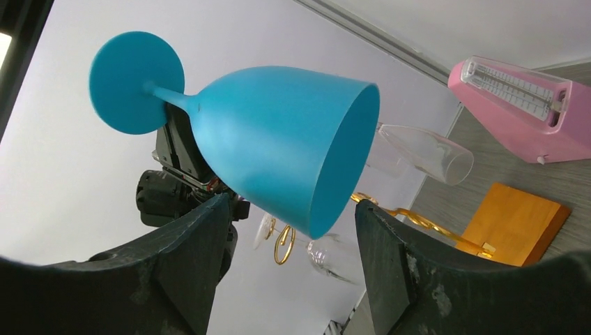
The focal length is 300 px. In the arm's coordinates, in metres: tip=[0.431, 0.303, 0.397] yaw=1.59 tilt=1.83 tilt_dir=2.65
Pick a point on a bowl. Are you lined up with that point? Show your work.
Bowl: pixel (279, 139)
Where the gripper would land if lowered straight down: (290, 202)
Offset right in the image ≈ 0.027 m (as if seen from straight overhead; perspective puts the point's pixel left of the landing spot)
Offset up in the image ≈ -0.010 m (as if seen from straight overhead; perspective puts the point's pixel above the landing spot)
Image right, in the arm's axes = (cos(yaw), sin(yaw)) = (cos(1.59), sin(1.59)) = (-0.019, 1.000)
Image up, in the arm's axes = (-sin(yaw), cos(yaw)) = (-1.000, -0.019)
Move = offset right × image right + offset up × image up = 0.027 × (-0.019, 1.000) + (-0.010) × (-1.000, -0.019) = (0.009, 0.027) m
Target = tip + move = (0.431, 0.303) + (0.009, 0.027) = (0.440, 0.330) m
Distance to move = √(0.009² + 0.027²) = 0.028 m
Lined up (within 0.02 m)? 0.028 ≥ 0.02, so no
